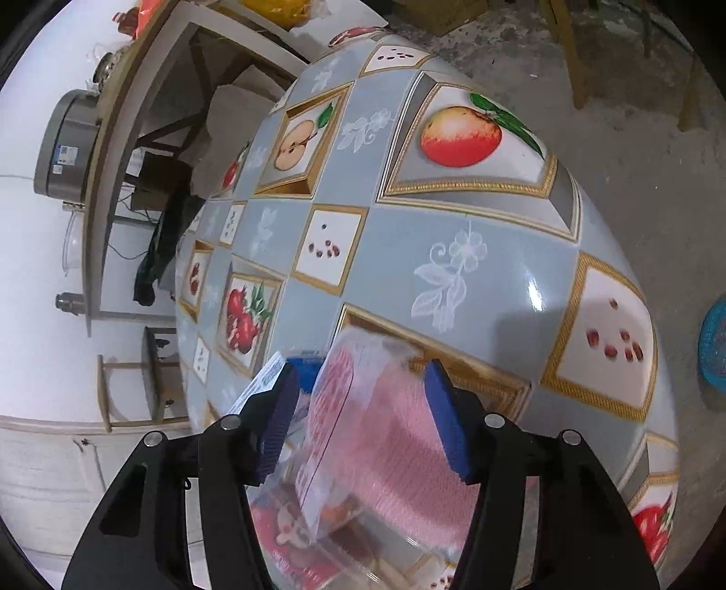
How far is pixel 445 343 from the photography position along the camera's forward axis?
14.6cm

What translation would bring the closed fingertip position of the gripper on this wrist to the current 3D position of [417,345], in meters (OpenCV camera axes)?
(0.032, -0.011, 0.028)

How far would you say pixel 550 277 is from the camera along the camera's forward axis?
11.1cm

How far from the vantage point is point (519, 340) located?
0.390ft

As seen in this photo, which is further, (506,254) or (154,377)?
(154,377)

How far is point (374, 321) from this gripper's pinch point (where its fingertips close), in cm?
5.5

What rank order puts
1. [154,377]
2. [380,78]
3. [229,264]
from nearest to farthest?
[380,78], [229,264], [154,377]

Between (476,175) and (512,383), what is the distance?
0.374 feet

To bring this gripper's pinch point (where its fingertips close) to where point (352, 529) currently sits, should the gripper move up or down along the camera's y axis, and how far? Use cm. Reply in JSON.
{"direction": "down", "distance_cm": 14.9}

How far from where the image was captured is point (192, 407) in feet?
1.26

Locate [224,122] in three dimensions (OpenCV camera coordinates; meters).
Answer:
(-0.498, -0.656, 0.789)

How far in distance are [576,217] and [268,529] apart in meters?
0.27

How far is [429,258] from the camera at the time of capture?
0.16 meters

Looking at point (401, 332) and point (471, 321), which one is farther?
point (401, 332)

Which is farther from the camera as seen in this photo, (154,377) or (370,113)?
(154,377)

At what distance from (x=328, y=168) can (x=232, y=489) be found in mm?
237

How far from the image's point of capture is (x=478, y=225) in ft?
0.45

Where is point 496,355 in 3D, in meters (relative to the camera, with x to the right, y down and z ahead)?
(0.068, 0.027, 0.126)

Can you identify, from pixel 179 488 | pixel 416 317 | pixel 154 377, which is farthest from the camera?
pixel 154 377

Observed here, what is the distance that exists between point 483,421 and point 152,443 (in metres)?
0.10

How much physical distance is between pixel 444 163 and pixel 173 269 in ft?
3.42

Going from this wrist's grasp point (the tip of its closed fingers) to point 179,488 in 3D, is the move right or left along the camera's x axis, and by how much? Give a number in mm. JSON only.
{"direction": "left", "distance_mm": 55}

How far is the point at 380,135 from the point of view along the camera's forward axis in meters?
0.19

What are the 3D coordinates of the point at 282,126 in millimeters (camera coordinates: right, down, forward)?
(-99, -221, 297)

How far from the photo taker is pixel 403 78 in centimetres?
17.9

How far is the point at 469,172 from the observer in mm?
141

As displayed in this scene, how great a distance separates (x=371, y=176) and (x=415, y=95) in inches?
3.07
